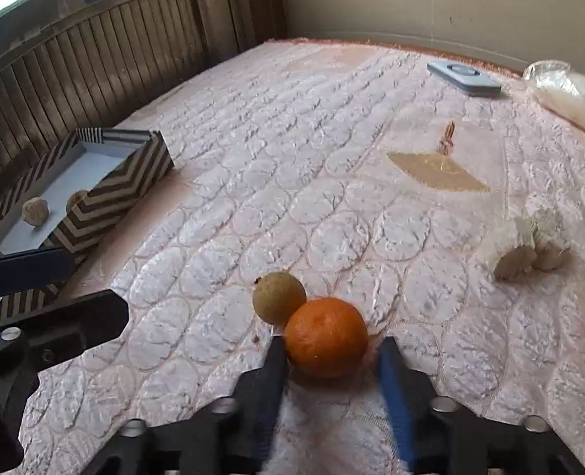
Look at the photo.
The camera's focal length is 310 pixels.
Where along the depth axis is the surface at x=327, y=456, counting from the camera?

Along the camera's viewing axis, the surface at x=327, y=456 is 3.7 inches out.

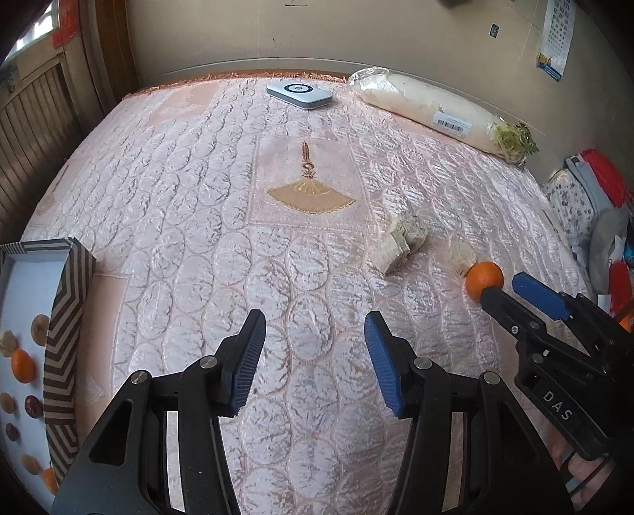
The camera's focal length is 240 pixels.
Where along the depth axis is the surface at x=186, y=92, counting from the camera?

Along the camera's viewing axis, the surface at x=186, y=92 is 12.5 inches out.

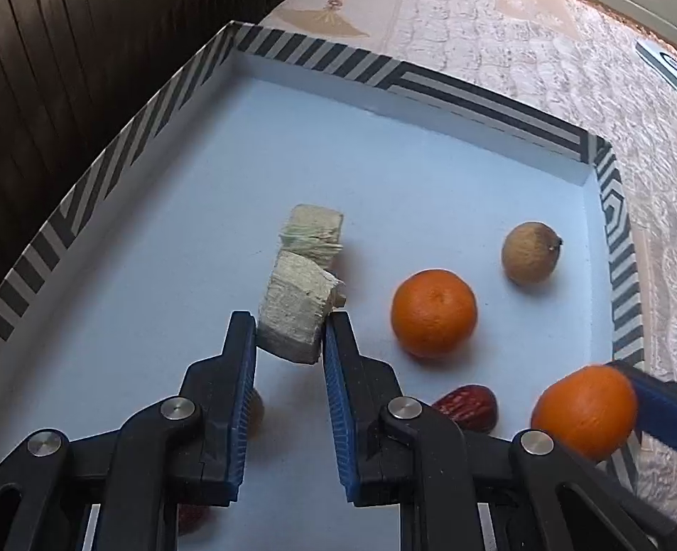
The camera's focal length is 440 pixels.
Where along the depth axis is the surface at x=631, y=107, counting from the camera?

Along the camera's viewing axis, the surface at x=631, y=107 is 11.6 inches out.

